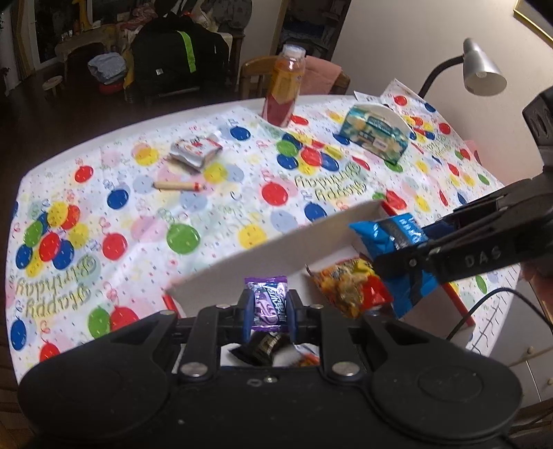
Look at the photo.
Check whether the distance from the camera to the point at (x=221, y=30) exceeds 0.8 meters. Return a boolean.

true

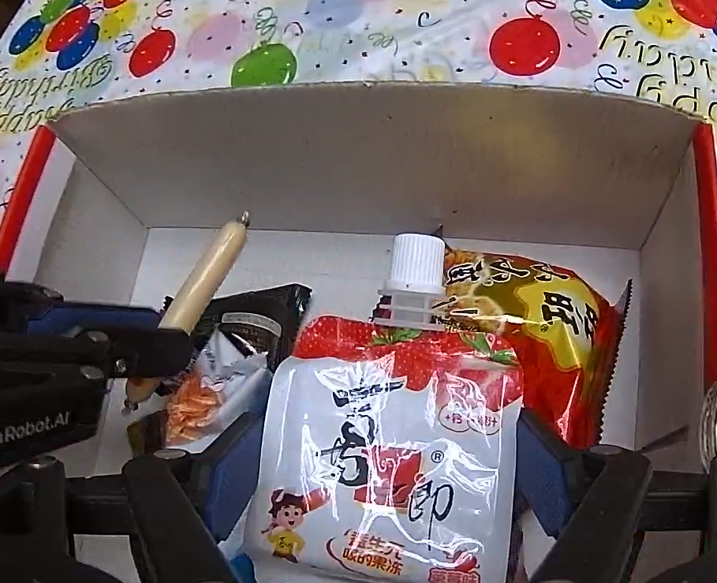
Check whether the distance from the camera to the point at (x=315, y=308) exceeds 0.54 meters. Return a boolean.

false

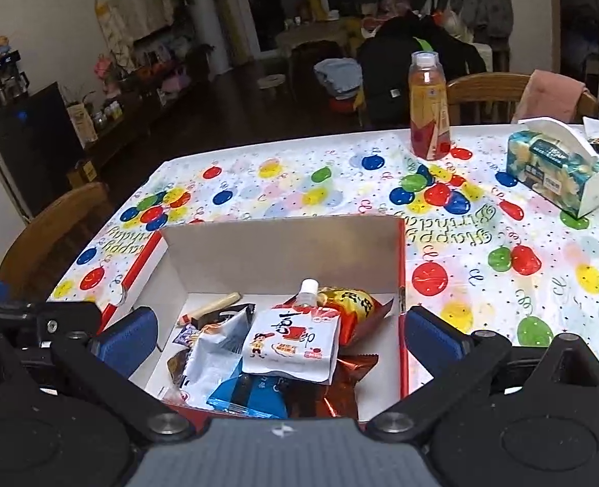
Check whether the distance from the camera to the point at (x=562, y=331) exceeds 0.6 meters. Return a boolean.

false

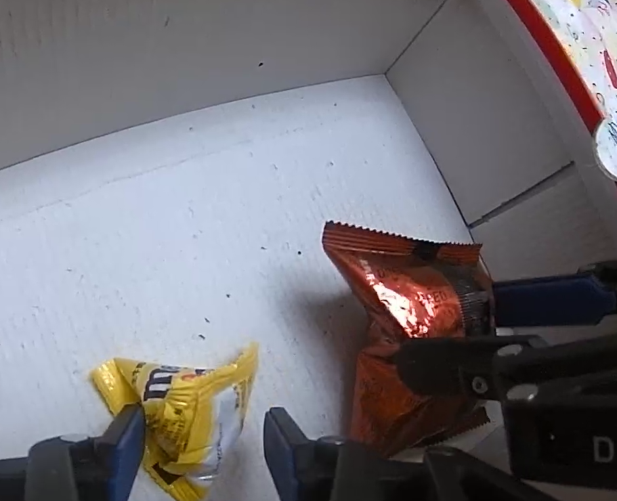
Check whether the distance from the camera to the point at (x=406, y=40) exceeds 0.5 meters. Return a boolean.

false

